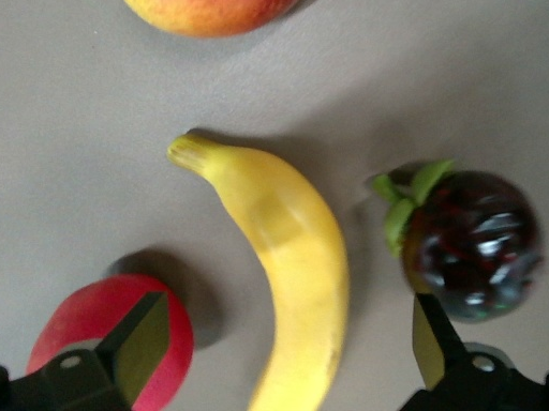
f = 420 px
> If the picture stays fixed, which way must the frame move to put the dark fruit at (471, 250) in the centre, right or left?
right
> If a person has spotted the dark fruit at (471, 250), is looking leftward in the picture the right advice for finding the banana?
yes
